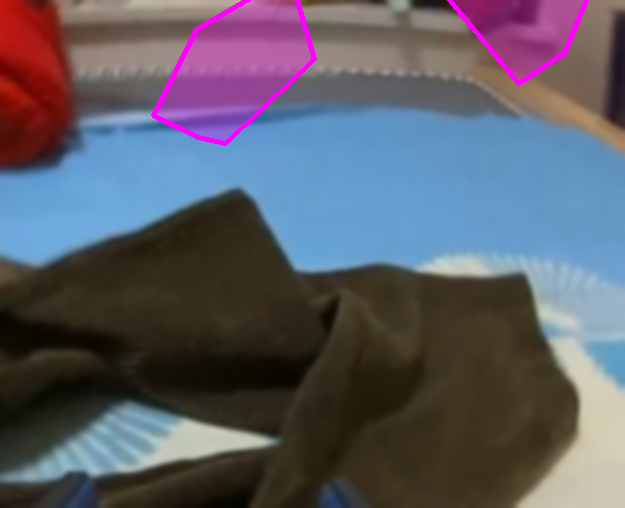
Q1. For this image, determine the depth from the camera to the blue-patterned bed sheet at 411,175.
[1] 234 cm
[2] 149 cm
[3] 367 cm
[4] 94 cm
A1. [4]

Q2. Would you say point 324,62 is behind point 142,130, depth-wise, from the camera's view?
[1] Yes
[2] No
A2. [1]

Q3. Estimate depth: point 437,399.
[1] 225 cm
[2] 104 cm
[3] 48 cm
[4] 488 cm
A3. [3]

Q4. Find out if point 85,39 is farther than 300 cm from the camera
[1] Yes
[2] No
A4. [2]

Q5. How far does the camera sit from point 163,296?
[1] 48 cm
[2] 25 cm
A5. [1]

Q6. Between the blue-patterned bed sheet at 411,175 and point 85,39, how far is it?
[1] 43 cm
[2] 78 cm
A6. [2]

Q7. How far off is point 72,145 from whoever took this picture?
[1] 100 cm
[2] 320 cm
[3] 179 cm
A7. [1]

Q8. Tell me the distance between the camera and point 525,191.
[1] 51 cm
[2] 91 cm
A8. [2]

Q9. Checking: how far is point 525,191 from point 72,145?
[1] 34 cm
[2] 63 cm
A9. [2]

